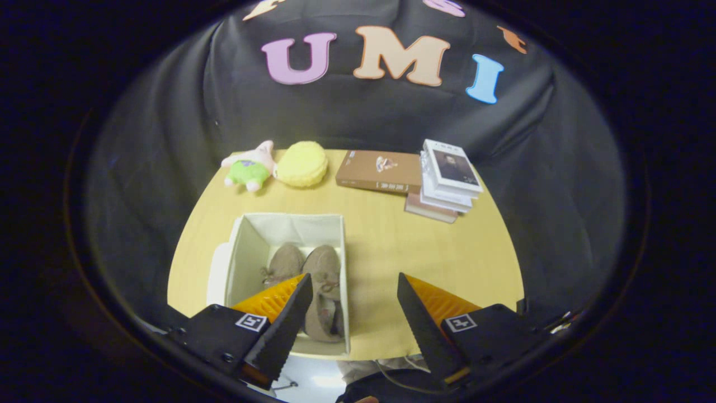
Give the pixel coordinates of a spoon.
I can't answer that: there isn't a spoon in the photo.
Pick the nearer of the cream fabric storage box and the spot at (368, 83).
The cream fabric storage box
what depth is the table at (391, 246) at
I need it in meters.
0.464 m
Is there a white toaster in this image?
Nope
